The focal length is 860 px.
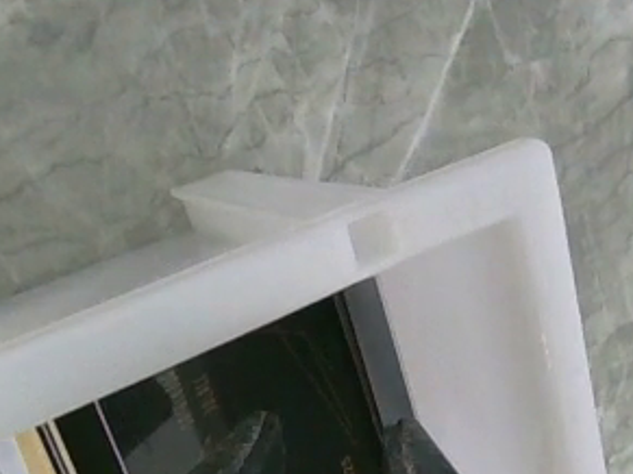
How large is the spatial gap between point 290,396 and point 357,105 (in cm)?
7.1

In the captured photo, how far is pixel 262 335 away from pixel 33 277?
0.160 ft

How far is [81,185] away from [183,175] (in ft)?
0.072

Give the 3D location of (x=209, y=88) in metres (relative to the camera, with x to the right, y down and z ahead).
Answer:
(-0.023, -0.032, 0.192)

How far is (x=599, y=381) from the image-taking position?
0.834ft

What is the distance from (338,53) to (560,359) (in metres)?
0.095

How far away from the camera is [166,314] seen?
0.369 ft

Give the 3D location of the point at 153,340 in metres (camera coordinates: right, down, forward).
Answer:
(-0.021, 0.014, 0.112)

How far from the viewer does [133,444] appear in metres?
0.170

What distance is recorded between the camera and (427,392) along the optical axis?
7.32 inches

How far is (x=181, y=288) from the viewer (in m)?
0.113

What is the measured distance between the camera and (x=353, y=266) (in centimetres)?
12.3

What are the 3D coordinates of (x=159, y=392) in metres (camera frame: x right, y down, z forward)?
(-0.031, 0.031, 0.171)

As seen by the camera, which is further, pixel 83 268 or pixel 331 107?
pixel 331 107

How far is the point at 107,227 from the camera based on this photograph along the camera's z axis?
0.186 m

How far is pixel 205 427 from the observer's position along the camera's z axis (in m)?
0.176

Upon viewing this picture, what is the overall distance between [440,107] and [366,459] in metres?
0.089

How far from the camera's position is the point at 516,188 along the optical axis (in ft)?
0.437

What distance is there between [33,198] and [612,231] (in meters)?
0.161
